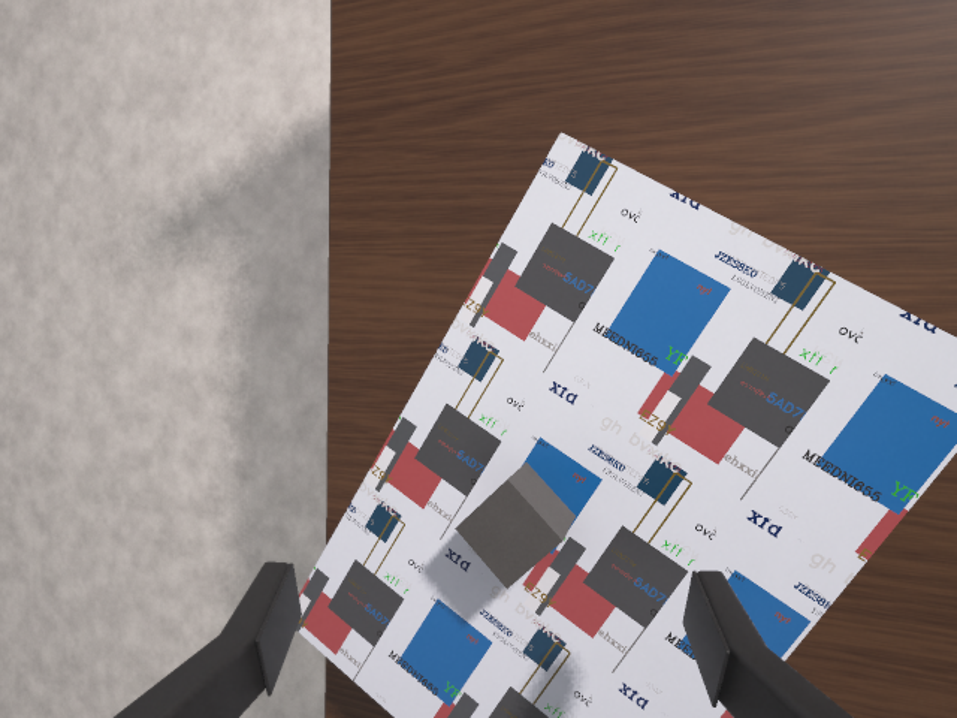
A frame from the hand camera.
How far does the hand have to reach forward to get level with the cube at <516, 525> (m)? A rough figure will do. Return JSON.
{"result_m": 0.04}
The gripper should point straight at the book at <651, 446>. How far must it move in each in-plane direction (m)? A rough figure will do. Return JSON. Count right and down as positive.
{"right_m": 0.05, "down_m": -0.01}
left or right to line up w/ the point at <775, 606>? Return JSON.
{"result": "right"}
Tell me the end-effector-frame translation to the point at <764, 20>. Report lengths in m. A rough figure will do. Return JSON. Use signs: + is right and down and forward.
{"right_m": 0.09, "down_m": -0.13, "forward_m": 0.13}
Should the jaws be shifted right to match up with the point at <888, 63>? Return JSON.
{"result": true}
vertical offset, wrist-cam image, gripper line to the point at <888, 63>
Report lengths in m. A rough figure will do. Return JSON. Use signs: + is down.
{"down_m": -0.12}
